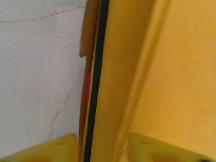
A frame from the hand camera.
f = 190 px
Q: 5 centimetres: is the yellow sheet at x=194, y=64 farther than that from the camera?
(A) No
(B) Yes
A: (B)
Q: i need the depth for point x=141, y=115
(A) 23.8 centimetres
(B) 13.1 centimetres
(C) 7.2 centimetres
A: (B)
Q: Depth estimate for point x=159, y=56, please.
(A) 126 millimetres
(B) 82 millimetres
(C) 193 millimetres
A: (A)
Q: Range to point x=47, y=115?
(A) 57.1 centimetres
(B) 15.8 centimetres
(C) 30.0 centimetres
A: (B)
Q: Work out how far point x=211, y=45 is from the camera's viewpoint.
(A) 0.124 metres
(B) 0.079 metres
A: (A)
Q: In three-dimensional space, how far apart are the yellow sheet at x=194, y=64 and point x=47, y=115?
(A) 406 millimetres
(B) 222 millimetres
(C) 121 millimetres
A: (C)
